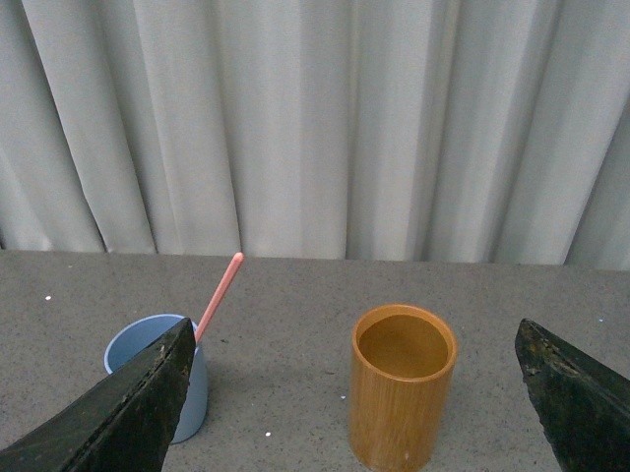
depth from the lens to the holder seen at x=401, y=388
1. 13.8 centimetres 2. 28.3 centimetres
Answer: 2. 28.3 centimetres
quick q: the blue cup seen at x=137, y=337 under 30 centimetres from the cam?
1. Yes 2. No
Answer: 2. No
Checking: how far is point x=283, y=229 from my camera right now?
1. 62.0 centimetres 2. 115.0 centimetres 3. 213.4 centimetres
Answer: 1. 62.0 centimetres
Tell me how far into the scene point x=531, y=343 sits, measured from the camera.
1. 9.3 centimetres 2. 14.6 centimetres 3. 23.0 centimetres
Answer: 1. 9.3 centimetres
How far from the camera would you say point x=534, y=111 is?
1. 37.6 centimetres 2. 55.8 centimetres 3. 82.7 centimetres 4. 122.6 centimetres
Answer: 2. 55.8 centimetres
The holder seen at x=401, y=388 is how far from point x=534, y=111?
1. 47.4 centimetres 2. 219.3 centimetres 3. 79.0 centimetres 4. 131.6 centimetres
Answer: 1. 47.4 centimetres
